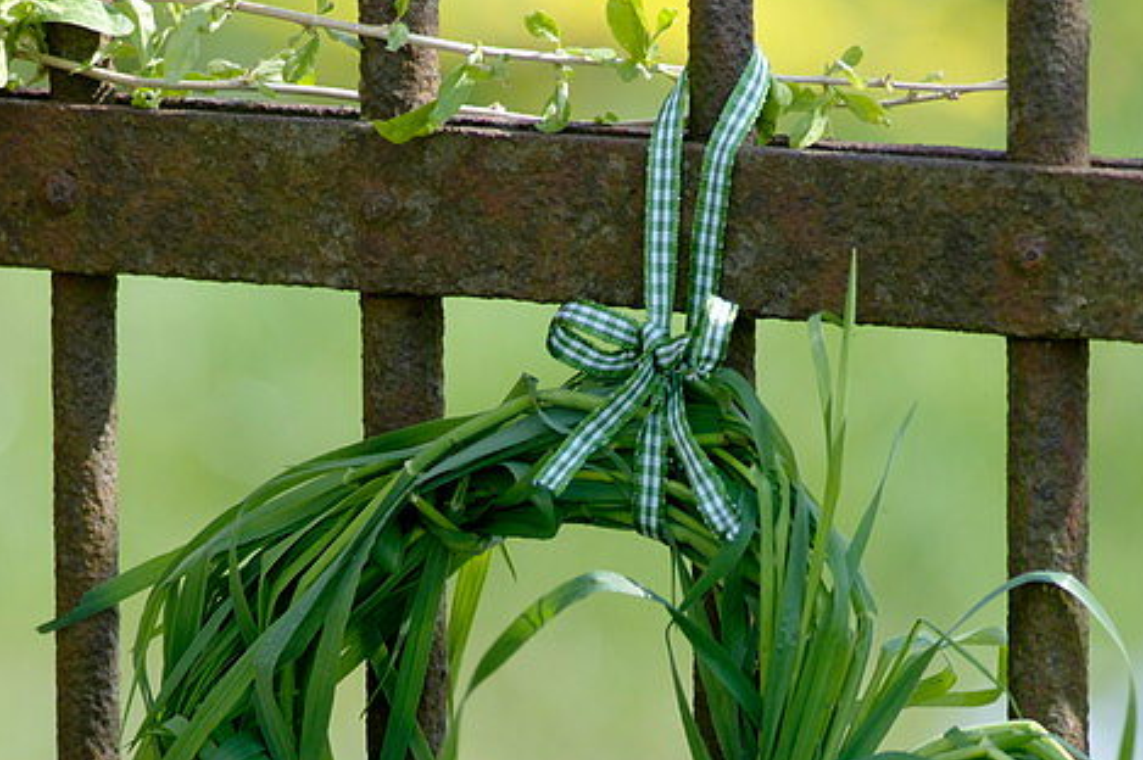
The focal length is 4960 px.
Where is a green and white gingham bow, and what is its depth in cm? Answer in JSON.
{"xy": [654, 334], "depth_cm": 99.0}
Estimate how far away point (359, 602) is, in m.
1.02
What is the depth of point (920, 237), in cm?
99.2
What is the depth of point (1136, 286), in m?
0.98
